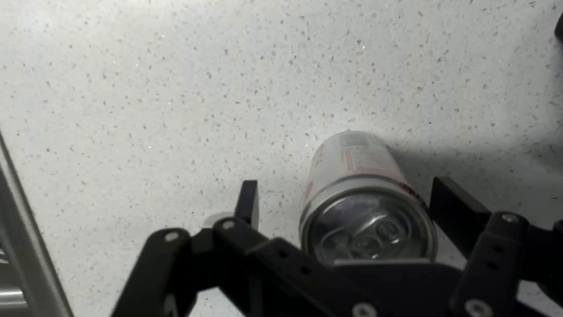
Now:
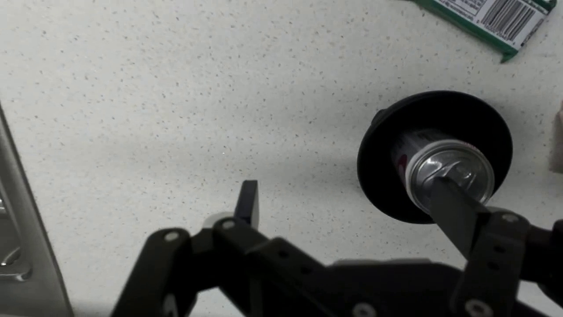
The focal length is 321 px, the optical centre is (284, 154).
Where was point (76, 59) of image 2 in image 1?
[89, 52]
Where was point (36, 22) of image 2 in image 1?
[35, 14]
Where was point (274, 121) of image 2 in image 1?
[379, 73]
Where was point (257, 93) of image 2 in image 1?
[347, 33]
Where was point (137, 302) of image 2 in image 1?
on the gripper
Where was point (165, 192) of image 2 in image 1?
hidden
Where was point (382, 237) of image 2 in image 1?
out of view
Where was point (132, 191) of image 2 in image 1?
hidden
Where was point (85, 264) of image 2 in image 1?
out of view
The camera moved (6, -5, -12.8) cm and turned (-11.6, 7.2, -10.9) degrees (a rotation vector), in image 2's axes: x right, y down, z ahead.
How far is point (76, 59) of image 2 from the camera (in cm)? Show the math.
In image 1: (89, 52)
Lens distortion: small
Without the rotation = (89, 52) rotated by (11.6, -7.2, 10.9) degrees = (38, -88)
Shift in y = -88 - 59 = -147 px
Pixels from centre = -88 - 154 = -242 px
Depth = (focal length × move down - pixels from centre × move ahead) / shift = (321 × (-5) - (-242) × (-12.8)) / (-147) = (-1605 - 3097.6) / (-147) = -4702.6 / (-147) = 32.0 cm
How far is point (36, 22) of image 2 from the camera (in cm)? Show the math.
In image 1: (35, 14)
Lens distortion: small
Without the rotation = (35, 14) rotated by (11.6, -7.2, 10.9) degrees = (-34, -162)
Shift in y = -162 - 22 = -184 px
Pixels from centre = -162 - 154 = -316 px
Depth = (focal length × move down - pixels from centre × move ahead) / shift = (321 × (-5) - (-316) × (-12.8)) / (-184) = (-1605 - 4044.8) / (-184) = -5649.8 / (-184) = 30.7 cm
